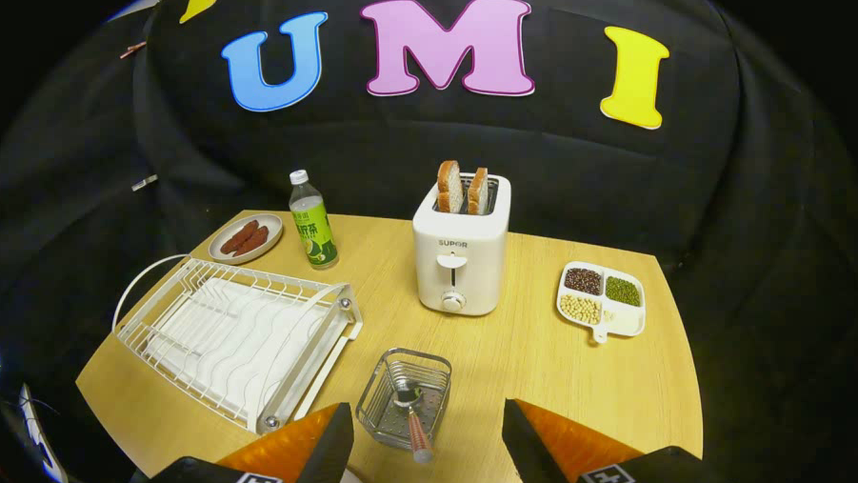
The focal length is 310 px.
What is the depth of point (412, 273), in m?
0.538
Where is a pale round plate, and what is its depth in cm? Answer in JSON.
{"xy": [269, 221], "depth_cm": 70.2}
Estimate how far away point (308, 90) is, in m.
0.548
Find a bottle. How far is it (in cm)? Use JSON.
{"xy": [308, 207], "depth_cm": 47.7}
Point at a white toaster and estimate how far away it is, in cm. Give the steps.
Location: (460, 240)
Edge pixels: (414, 238), (505, 247)
Span in pixels = sqrt((505 - 414)^2 + (247 - 238)^2) = 91 px
True span ≈ 11.4 cm
Depth = focal length * true span / span in pixels = 310 * 11.4 / 91 = 38.8 cm
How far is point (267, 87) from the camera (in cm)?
54.1
